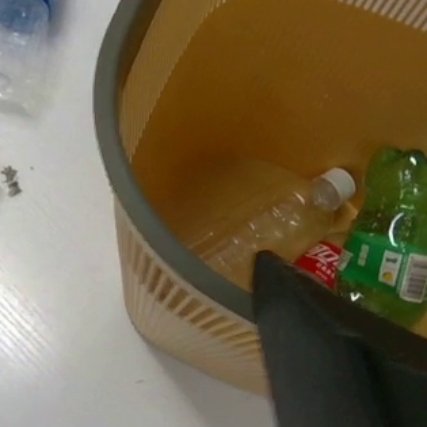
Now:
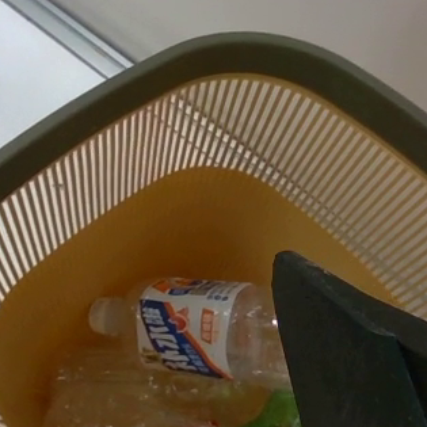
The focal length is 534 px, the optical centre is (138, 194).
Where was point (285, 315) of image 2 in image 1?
on the gripper
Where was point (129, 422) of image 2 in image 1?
hidden
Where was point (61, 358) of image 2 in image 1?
hidden
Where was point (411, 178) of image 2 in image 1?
out of view
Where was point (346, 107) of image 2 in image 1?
out of view
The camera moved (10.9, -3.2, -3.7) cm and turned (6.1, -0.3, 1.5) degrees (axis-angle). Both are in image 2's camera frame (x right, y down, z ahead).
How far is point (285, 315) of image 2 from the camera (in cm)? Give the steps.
In image 1: it moves with the camera, so can't triangulate
Estimated depth ≈ 13.7 cm
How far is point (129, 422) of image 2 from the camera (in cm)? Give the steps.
In image 1: hidden, so can't triangulate
Estimated depth ≈ 33.5 cm
